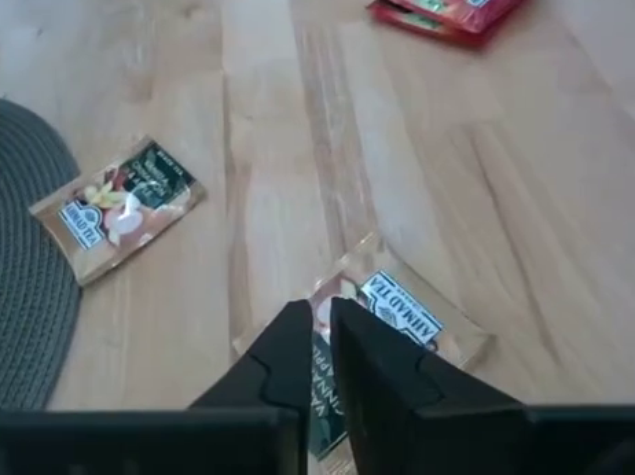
Question: A scanner reads this picture one horizontal line at a time, beginning with the top line. Which of the tan vanilla-print sachet @ (107, 213) or the red sachet @ (465, 3) does it reach first?
A. the red sachet B. the tan vanilla-print sachet
Answer: A.

Question: Tap the red sachet @ (465, 3) on its left side, camera view. Does the red sachet @ (465, 3) end up closer or farther, relative to the tan vanilla-print sachet @ (107, 213)?
A. closer B. farther
Answer: B.

Question: To narrow the gap between the tan vanilla-print sachet @ (107, 213) and the red sachet @ (465, 3) by nudging only the red sachet @ (465, 3), which side of the red sachet @ (465, 3) do you touch, right or left, in the camera's view?
A. left B. right
Answer: B.

